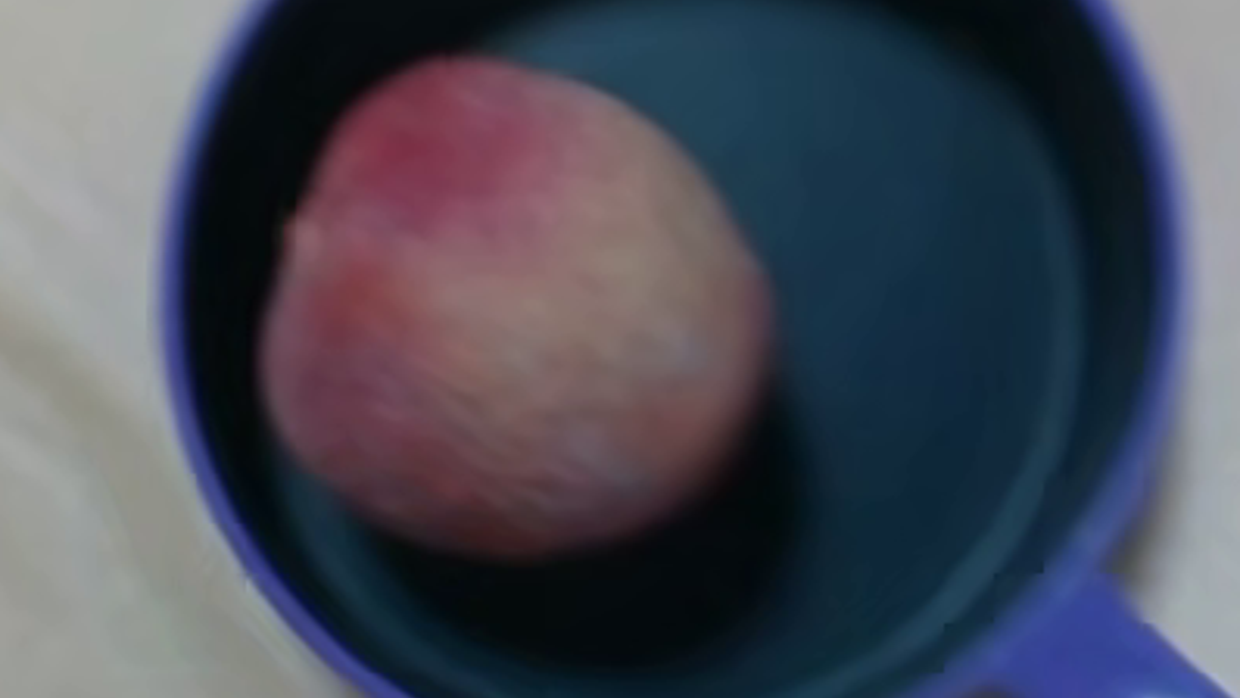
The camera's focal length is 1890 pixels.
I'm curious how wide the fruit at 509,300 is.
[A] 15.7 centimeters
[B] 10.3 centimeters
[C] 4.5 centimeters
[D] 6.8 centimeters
D
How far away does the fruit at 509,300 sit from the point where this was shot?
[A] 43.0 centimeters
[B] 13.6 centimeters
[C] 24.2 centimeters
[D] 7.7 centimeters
C
